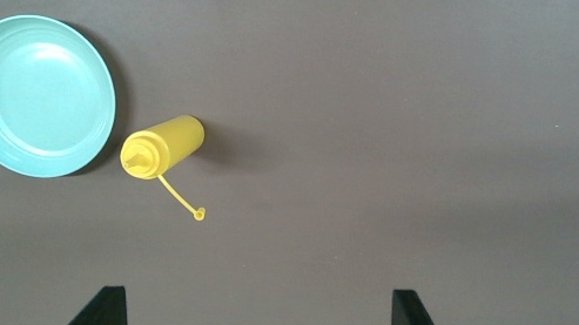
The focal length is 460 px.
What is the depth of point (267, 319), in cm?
61.2
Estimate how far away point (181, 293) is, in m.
0.613
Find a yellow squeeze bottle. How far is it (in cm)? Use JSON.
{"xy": [163, 144], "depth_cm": 43.6}
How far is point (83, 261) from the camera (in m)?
0.613
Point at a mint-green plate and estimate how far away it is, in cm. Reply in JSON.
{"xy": [35, 95], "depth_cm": 57.0}
